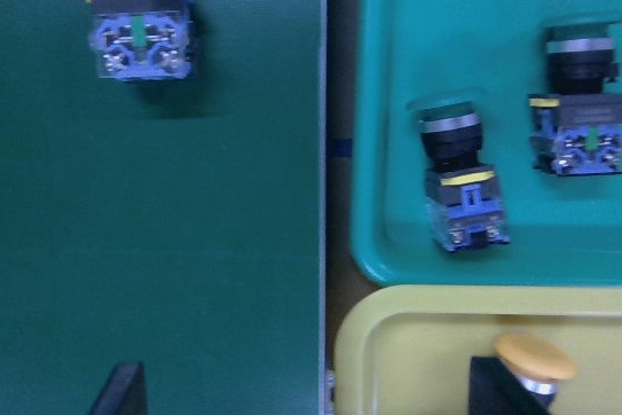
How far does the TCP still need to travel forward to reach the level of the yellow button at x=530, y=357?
Approx. 0.102 m.
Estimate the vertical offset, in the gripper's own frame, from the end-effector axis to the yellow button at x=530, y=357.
Move the gripper 0.042 m down.
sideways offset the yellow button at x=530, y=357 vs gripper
Roughly 0.121 m to the right.
